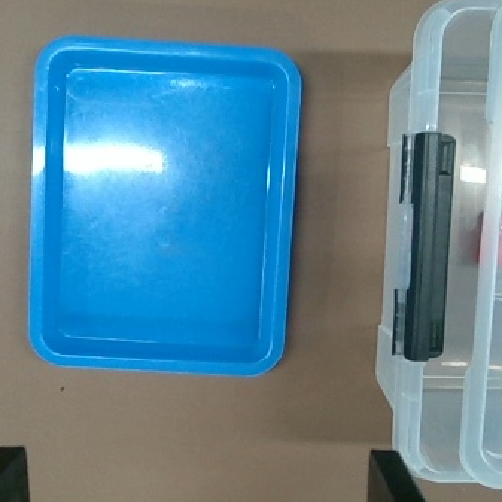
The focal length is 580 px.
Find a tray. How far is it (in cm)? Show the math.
Position in the image: (163, 207)
Edges: (151, 371), (170, 41)
Span in the image = sqrt((170 - 151)^2 + (371 - 41)^2) = 331 px
Physical span ≈ 33.1 cm
Distance from the camera = focal length * physical span / span in the image = 580 * 33.1 / 331 = 58.0 cm
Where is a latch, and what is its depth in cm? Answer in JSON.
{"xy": [426, 245], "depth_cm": 44.4}
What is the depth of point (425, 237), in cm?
44.3
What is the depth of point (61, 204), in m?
0.600
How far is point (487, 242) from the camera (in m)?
0.418
